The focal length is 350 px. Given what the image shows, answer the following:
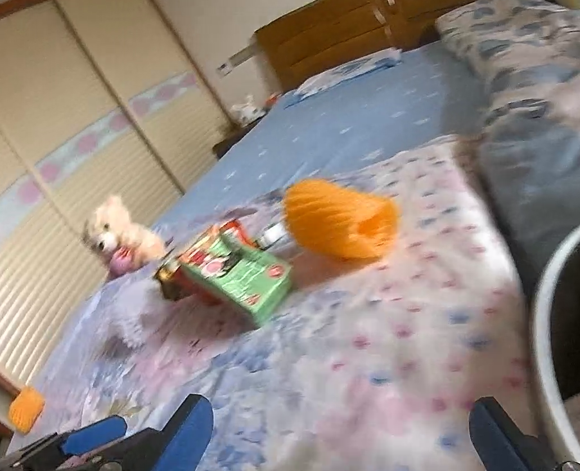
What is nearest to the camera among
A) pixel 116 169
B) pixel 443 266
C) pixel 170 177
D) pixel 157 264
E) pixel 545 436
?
pixel 545 436

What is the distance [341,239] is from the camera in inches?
9.23

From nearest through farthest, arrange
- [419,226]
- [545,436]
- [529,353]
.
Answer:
[545,436], [529,353], [419,226]

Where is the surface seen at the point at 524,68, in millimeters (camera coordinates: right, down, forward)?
(342, -286, 405)

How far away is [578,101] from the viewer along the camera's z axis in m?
0.236

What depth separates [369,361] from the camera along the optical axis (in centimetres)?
18.0

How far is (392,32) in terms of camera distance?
1.802 metres

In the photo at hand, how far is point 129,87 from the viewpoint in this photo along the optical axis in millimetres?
1929

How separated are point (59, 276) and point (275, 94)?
6.019 feet

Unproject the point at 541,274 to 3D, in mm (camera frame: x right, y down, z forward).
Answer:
(182, 21, 203)

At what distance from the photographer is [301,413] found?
0.574ft

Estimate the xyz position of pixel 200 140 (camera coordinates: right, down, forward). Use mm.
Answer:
(-652, -698, 2394)

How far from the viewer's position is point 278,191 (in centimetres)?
70.0

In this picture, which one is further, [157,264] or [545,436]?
[157,264]

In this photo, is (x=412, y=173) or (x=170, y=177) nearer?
(x=412, y=173)

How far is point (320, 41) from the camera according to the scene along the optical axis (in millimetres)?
2005

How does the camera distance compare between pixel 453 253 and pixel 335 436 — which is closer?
pixel 335 436

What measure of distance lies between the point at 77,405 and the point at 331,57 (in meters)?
2.242

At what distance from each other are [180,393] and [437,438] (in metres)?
0.208

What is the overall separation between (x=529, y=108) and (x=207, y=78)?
264.7 cm

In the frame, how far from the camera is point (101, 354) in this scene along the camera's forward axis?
424 millimetres

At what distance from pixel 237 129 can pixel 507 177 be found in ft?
8.324

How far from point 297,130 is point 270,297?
1064 mm
